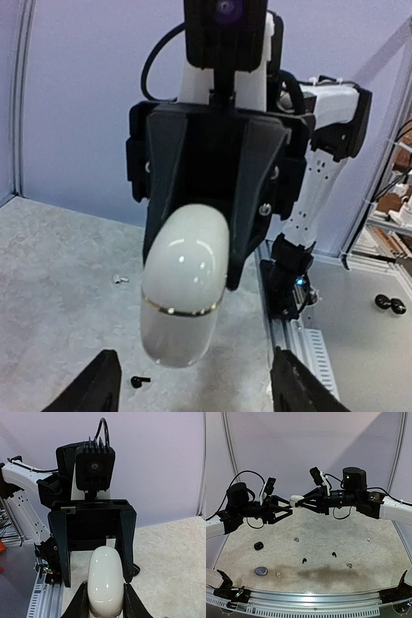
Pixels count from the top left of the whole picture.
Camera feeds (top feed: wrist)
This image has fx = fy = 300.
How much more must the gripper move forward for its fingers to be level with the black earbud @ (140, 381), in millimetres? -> Roughly 192 millimetres ahead of the tips.
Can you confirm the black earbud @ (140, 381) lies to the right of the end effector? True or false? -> False.
